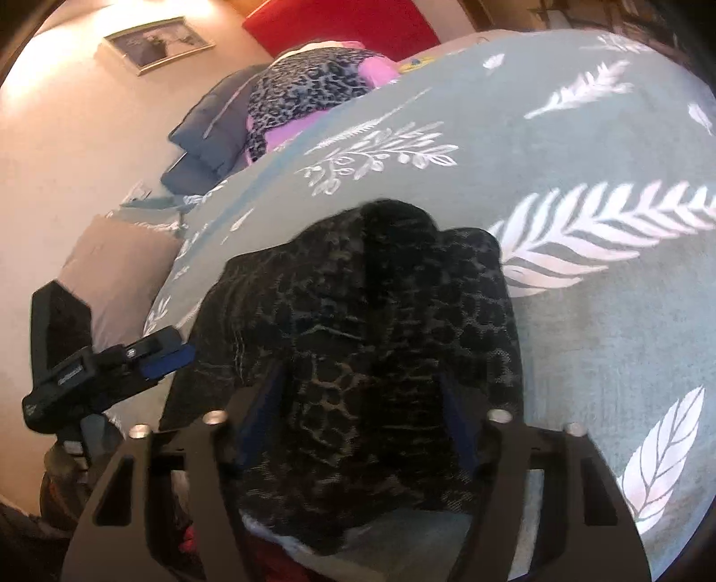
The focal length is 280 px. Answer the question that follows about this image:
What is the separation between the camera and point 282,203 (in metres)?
0.471

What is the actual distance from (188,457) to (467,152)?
0.334m

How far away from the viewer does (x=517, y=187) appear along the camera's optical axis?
0.192m

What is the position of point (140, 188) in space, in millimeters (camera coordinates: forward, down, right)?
(1004, -529, -1088)

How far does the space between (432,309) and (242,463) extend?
0.106m

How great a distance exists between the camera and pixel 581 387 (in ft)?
0.294

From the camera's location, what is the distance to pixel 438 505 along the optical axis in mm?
81

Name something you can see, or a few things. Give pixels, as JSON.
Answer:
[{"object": "dark glove", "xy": [61, 475]}]

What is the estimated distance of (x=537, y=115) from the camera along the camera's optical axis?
0.224 metres

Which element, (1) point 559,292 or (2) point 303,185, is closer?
(1) point 559,292

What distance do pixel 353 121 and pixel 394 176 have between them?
1.045ft

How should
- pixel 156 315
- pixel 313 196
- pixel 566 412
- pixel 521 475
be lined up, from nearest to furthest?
1. pixel 521 475
2. pixel 566 412
3. pixel 313 196
4. pixel 156 315

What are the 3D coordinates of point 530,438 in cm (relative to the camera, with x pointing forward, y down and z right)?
(6.2, 4.4, 5.3)

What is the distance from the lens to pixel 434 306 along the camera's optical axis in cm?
13.1

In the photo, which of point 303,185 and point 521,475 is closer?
point 521,475

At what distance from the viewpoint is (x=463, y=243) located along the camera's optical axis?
14.2 centimetres

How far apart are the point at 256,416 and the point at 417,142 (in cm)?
37.2

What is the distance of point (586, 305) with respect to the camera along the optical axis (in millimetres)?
109
